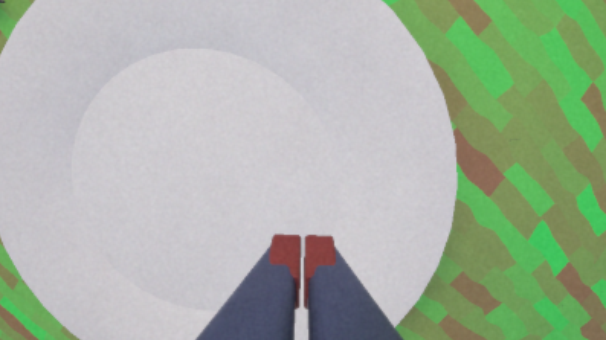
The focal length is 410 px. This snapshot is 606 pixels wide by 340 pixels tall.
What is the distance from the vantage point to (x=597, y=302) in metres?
0.175

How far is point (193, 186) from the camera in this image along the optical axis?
147 mm

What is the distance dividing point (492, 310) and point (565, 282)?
0.136ft

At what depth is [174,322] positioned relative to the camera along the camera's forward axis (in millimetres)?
163

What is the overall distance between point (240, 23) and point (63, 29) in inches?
2.50

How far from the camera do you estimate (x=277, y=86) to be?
0.137 meters

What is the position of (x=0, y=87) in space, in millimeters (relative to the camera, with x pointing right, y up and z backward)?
(-114, 29, -125)

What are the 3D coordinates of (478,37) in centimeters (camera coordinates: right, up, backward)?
(6.4, 4.8, -13.5)

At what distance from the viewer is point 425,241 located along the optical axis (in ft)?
0.475

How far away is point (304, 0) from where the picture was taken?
0.395 ft

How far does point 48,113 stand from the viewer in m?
0.133

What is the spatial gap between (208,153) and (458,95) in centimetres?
9.3

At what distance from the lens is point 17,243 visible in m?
0.145

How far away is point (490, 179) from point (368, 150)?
0.055 m
